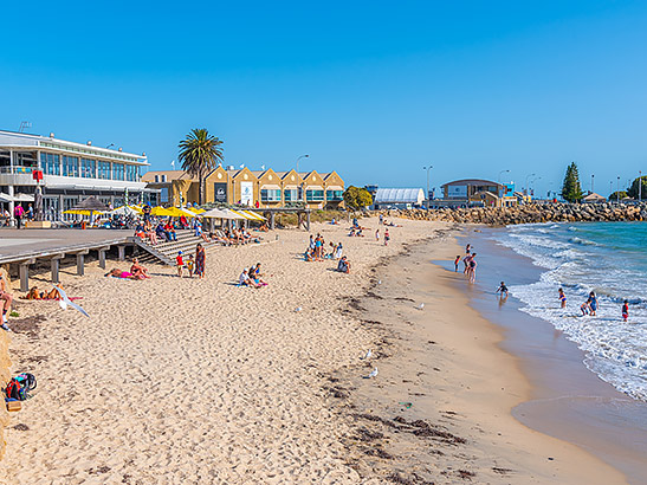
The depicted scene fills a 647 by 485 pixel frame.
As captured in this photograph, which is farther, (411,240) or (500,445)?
(411,240)

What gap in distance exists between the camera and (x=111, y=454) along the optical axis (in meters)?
6.57

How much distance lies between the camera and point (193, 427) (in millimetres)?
7539

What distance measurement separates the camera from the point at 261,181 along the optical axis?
6633 centimetres

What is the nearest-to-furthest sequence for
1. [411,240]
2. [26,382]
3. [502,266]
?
[26,382]
[502,266]
[411,240]

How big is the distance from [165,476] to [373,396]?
175 inches

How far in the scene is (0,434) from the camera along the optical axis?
21.2 ft

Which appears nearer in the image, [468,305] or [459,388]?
[459,388]

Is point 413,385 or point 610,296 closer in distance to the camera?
point 413,385

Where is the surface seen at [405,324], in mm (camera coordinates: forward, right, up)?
(15696, 2507, -2532)

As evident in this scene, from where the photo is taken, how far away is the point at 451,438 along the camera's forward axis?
8.23m

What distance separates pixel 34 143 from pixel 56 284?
23670 millimetres

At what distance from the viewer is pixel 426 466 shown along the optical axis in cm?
717

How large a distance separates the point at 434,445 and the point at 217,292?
36.1ft

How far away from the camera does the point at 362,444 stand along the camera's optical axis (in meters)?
7.64

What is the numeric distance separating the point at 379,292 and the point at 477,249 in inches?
933

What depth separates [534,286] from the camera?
23.9 m

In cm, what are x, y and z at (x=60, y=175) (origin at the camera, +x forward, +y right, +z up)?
(3594, -1895, 482)

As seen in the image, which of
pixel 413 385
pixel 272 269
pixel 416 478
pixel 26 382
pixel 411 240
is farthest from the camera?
pixel 411 240

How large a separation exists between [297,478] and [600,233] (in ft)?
214

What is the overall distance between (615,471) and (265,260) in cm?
1936

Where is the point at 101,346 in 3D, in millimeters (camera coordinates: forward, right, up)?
(10780, -4802, -2235)

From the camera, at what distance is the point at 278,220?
49254 mm
